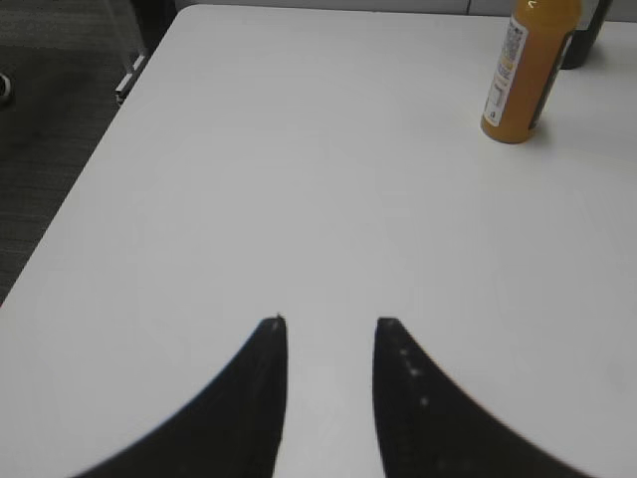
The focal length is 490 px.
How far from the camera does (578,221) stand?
0.427 meters

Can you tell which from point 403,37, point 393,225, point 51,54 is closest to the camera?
point 393,225

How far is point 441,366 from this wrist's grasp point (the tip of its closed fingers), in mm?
257

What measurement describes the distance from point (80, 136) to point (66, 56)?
48.2 cm

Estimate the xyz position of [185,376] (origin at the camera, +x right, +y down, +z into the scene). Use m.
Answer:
(-0.099, 0.111, 0.359)

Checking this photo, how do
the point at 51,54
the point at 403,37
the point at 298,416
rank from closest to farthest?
the point at 298,416
the point at 403,37
the point at 51,54

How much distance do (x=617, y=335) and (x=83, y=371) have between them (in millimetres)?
394

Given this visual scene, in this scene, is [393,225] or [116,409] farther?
[393,225]

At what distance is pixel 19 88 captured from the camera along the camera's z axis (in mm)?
1675

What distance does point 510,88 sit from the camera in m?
0.456

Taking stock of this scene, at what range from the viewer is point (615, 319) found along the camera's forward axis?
1.207ft

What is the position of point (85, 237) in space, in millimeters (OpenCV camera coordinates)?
(-215, 11, 448)

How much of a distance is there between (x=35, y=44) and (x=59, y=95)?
0.382 m

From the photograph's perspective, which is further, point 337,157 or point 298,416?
point 337,157

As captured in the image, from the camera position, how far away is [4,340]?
38.6 cm

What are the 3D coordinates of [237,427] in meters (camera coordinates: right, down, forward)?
(-0.013, 0.030, 0.073)

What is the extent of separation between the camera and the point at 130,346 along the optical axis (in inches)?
14.85

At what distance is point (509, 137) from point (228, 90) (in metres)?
0.319

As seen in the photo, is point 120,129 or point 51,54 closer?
point 120,129

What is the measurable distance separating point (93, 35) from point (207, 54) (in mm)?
1504

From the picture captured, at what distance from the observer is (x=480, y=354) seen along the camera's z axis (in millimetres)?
357

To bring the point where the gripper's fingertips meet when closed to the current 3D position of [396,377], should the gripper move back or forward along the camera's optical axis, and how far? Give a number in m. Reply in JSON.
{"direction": "back", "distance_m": 0.028}

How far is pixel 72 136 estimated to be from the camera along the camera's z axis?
1498 millimetres

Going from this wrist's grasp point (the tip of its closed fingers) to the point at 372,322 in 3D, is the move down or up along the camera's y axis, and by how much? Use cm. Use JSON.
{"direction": "down", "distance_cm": 4.3}

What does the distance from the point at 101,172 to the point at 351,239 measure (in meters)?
0.270

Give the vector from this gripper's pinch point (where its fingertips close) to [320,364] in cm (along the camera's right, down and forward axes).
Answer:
(-0.3, 7.0, 23.9)

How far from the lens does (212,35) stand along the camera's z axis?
26.00 inches
